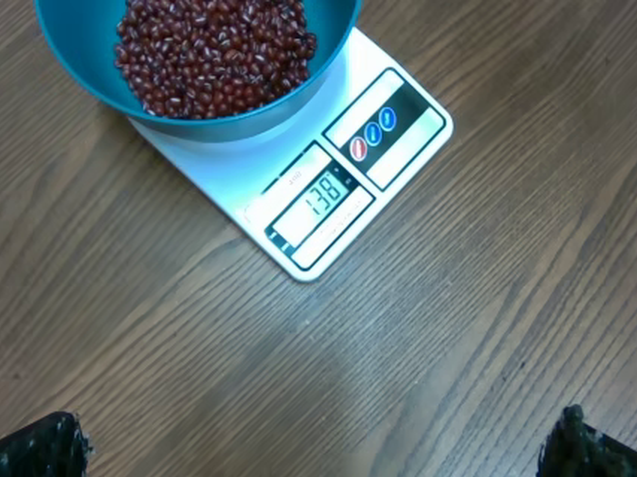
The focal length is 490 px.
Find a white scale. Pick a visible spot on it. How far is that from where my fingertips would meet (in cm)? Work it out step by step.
Where the fingertips would meet: pixel (316, 441), depth ~ 9.5 cm
White scale: pixel (305, 179), depth ~ 31.2 cm
Forward = object depth - fingertip depth = 31.2 - 9.5 = 21.7 cm
Right of the fingertips ~ -1.0 cm
Down from the fingertips ~ -9.2 cm
Straight-line distance = sqrt(forward**2 + right**2 + down**2) = sqrt(21.7**2 + (-1.0)**2 + (-9.2)**2) = 23.6 cm
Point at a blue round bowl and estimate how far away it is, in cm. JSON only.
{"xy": [88, 51], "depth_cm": 26.9}
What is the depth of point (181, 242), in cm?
32.4
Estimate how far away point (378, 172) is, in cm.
31.8
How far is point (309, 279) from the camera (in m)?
0.309
